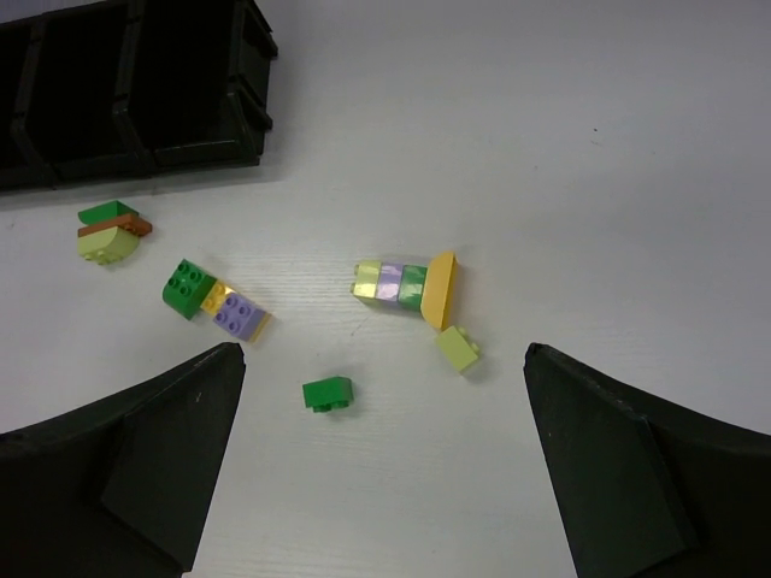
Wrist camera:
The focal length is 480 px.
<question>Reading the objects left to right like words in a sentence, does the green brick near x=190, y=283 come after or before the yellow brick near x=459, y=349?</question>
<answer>before</answer>
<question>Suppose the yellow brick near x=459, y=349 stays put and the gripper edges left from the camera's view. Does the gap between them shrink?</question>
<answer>no</answer>
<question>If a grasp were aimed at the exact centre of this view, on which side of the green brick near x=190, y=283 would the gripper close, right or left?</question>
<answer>right</answer>
